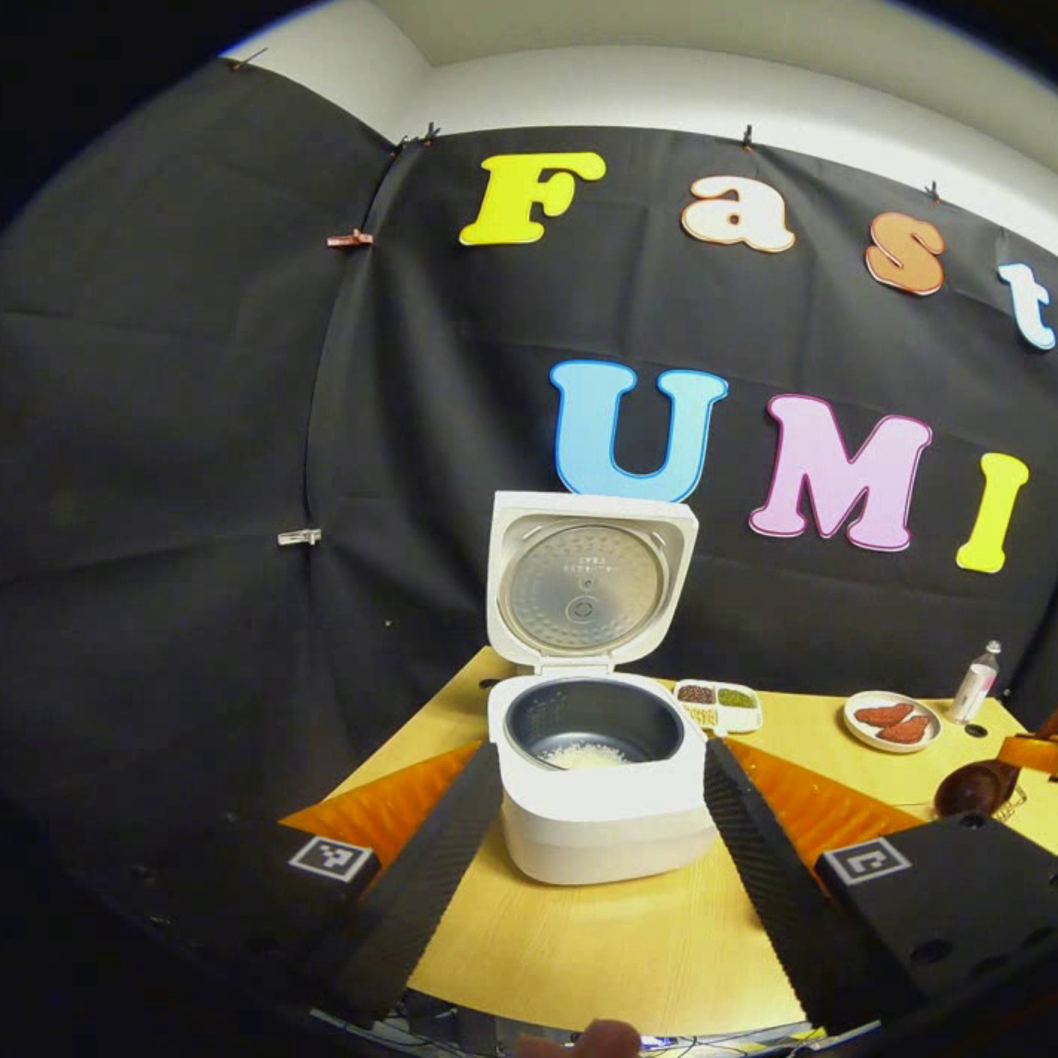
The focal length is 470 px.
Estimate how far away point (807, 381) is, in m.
0.792
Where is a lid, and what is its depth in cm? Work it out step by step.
Pixel: (592, 550)
Edges: (488, 575), (679, 590)
Size in the image = √((679 - 488)² + (590 - 575)²) = 192 px
True size ≈ 23.2 cm
Depth = focal length · true size / size in the image = 470 · 23.2 / 192 = 56.8 cm
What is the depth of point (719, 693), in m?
0.796
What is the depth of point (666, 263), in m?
0.774
